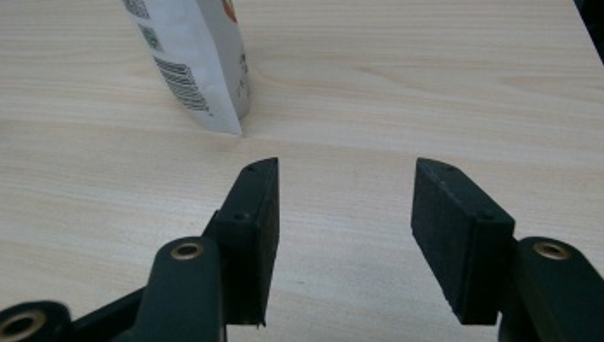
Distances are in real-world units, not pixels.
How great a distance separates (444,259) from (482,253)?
13 millimetres

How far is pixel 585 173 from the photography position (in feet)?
0.55

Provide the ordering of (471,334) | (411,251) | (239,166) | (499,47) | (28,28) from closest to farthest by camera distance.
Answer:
(471,334), (411,251), (239,166), (499,47), (28,28)

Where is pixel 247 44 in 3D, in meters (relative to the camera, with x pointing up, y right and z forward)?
(0.094, -0.040, 0.277)

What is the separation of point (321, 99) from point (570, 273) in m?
0.18

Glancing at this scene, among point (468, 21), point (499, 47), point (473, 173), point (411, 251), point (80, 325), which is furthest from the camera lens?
point (468, 21)

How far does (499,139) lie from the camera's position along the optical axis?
0.615ft

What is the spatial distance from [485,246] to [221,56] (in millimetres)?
146

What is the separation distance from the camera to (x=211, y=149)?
0.686ft

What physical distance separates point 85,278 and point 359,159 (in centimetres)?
13.7

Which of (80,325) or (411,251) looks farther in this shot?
(411,251)

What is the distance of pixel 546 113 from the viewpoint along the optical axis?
0.639ft

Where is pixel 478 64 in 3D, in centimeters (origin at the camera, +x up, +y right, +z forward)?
(6.6, 11.0, 22.8)

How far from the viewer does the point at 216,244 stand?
0.07 m

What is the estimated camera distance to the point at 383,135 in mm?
199

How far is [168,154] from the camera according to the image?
211 millimetres

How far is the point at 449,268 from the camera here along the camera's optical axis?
0.08 metres

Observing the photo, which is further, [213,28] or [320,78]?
[320,78]

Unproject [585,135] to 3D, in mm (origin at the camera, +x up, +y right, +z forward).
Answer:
(18, 143, 182)

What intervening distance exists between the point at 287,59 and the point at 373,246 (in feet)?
0.50

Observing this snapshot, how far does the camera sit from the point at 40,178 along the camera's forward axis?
0.695 ft

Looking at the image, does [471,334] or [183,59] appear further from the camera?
[183,59]
